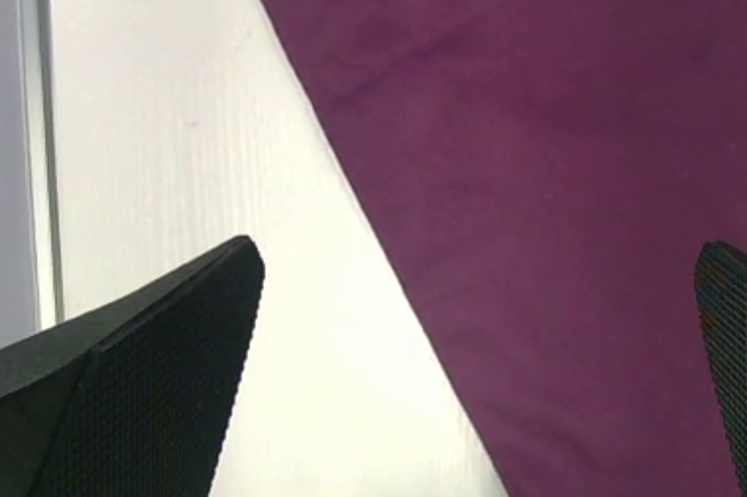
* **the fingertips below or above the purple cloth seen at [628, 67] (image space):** Below.
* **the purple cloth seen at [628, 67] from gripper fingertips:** 23.2 cm.
